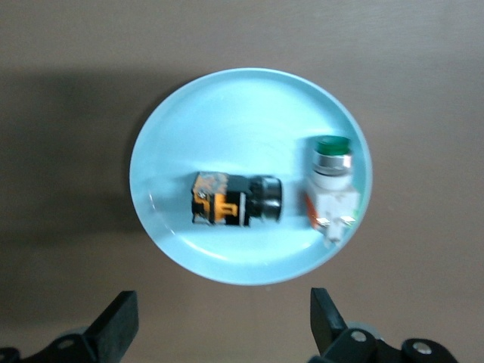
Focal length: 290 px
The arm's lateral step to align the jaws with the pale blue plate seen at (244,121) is 0.4 in right.
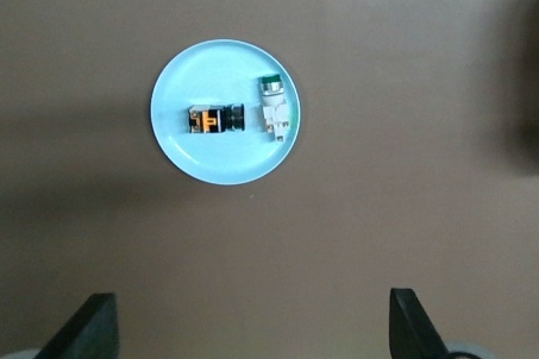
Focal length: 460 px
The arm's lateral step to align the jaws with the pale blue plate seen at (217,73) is 3.0 in left.
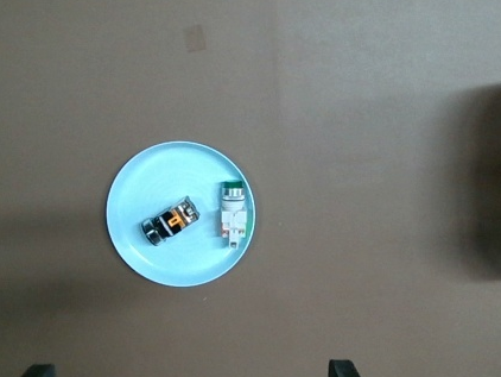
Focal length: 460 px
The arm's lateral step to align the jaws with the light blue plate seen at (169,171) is 2.4 in left.
